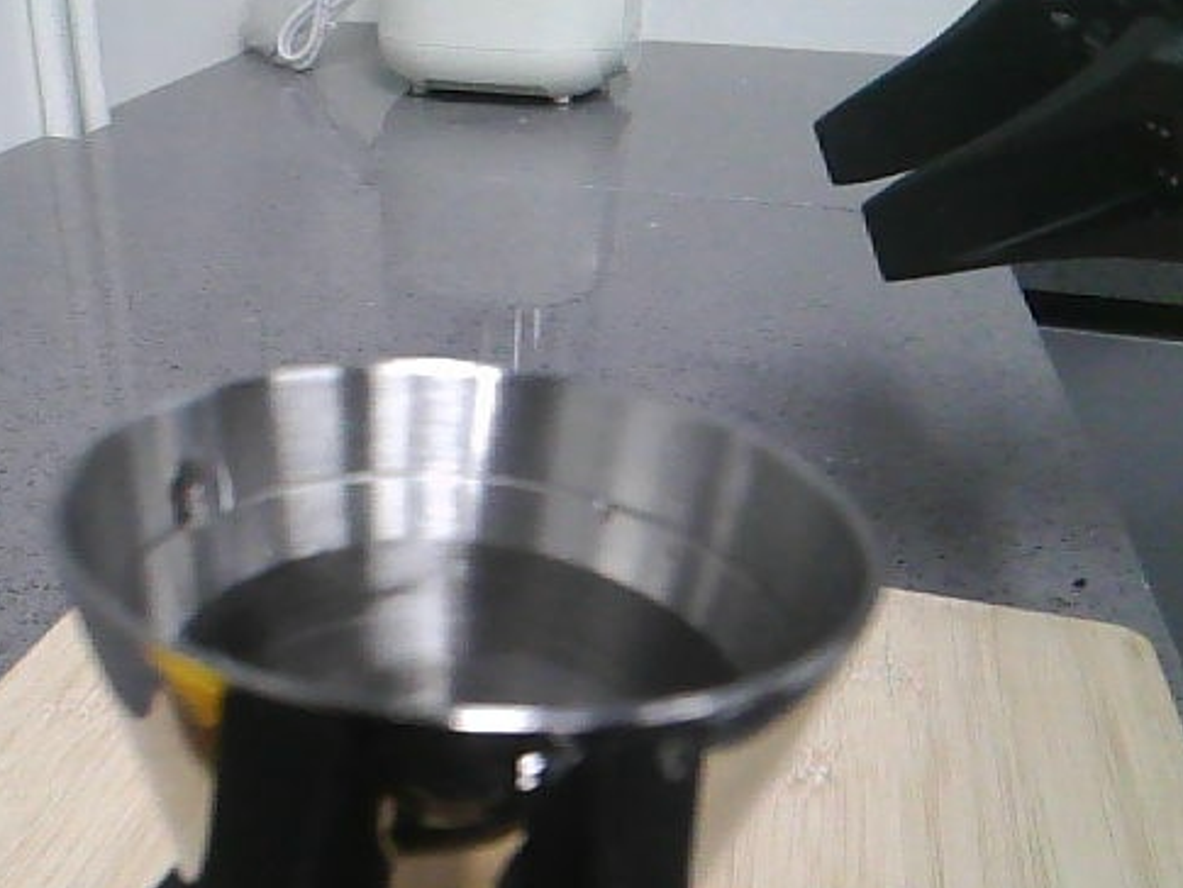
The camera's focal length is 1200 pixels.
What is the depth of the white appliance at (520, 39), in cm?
97.2
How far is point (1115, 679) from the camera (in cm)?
30.8
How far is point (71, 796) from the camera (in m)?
0.266
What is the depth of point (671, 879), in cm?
6.4
